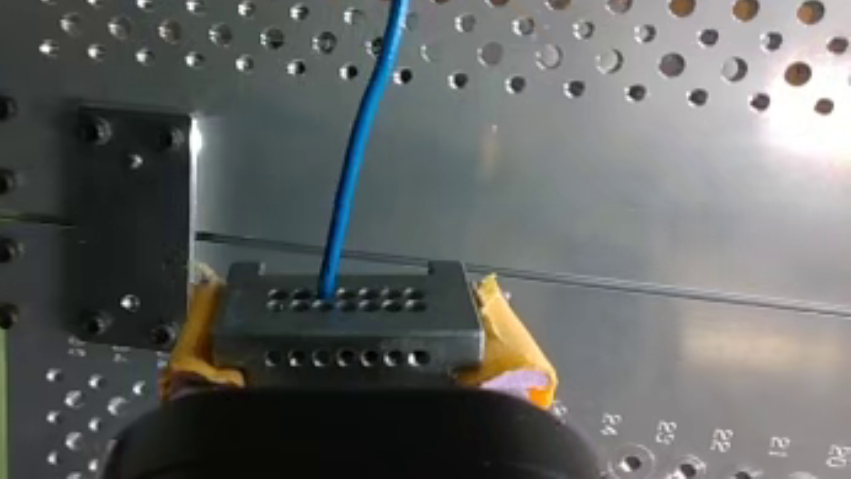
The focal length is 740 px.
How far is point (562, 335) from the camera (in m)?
0.279
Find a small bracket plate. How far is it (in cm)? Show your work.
Location: (131, 178)
Endpoints: (130, 111), (130, 345)
Size in pixels = 345 - 111 = 234 px
Actual size ≈ 9.7 cm
Distance = focal length × actual size / size in pixels = 740 × 9.7 / 234 = 30.7 cm
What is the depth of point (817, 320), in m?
0.261
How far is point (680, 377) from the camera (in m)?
0.274
